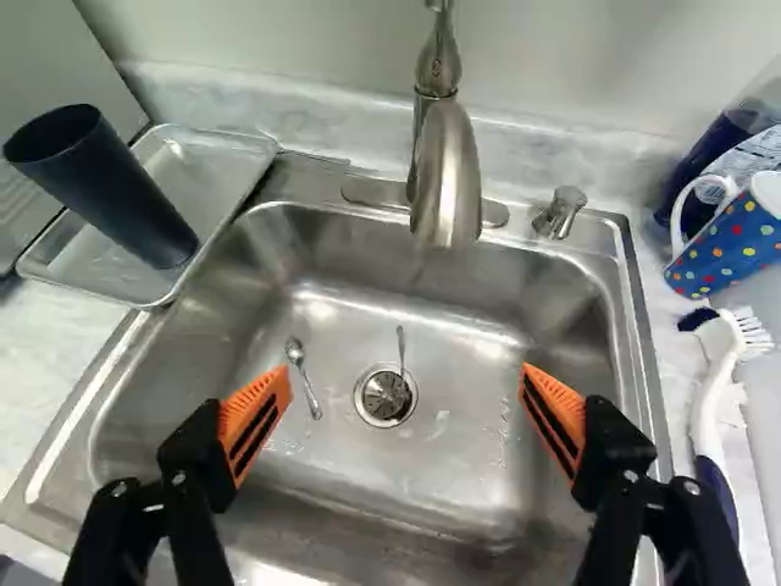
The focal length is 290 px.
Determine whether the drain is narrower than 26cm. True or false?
true

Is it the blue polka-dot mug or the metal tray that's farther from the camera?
the metal tray

